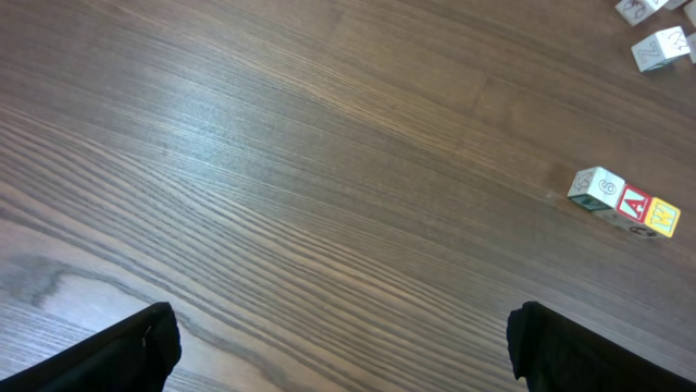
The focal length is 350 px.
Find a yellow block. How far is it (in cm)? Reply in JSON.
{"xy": [663, 212], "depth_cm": 32.8}
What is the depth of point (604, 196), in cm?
32.6
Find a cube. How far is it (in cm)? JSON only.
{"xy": [598, 184], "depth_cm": 32.8}
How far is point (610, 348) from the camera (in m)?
0.067
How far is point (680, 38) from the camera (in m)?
0.357
